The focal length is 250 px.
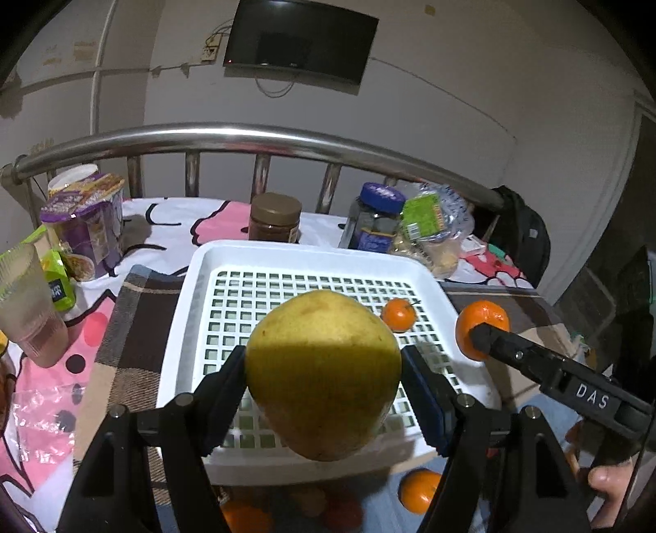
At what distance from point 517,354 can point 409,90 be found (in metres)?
1.67

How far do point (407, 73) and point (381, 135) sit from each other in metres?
0.48

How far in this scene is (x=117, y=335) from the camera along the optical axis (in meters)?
0.18

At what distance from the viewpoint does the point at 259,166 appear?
17.40 inches

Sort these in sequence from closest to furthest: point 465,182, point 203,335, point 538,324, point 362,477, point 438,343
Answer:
point 362,477
point 203,335
point 438,343
point 538,324
point 465,182

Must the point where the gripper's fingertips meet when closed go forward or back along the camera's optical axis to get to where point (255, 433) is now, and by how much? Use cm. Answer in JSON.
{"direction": "forward", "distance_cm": 3.3}

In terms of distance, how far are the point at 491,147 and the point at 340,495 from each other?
224.0 cm

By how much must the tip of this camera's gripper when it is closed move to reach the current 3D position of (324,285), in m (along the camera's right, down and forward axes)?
(0.001, -0.030, 0.179)

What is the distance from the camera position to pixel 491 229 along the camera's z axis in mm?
657

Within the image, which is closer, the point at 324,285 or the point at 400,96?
the point at 324,285

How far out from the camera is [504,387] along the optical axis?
0.839 ft

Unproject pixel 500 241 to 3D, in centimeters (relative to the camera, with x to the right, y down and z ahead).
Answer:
(55.2, -12.7, 64.1)

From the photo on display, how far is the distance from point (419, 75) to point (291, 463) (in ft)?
5.94

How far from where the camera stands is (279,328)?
91 mm

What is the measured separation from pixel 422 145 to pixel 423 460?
175.7 centimetres

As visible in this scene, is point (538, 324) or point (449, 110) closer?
point (538, 324)

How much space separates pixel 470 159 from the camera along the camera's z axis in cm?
152.4

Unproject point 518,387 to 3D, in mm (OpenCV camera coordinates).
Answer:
(278, 151, 258)

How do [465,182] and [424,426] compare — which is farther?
[465,182]

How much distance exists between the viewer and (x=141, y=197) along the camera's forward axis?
417 mm

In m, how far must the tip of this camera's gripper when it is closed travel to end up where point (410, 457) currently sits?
0.12

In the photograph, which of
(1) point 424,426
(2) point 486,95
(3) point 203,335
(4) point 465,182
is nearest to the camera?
(1) point 424,426

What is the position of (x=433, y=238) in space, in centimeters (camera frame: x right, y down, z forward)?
(17.6, -7.1, 37.6)

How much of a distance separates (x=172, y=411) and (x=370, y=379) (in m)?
0.07

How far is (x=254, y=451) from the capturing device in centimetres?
15.2

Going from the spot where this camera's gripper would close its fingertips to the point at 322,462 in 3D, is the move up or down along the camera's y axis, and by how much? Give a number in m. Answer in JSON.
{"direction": "down", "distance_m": 0.085}

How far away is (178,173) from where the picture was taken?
1270 mm
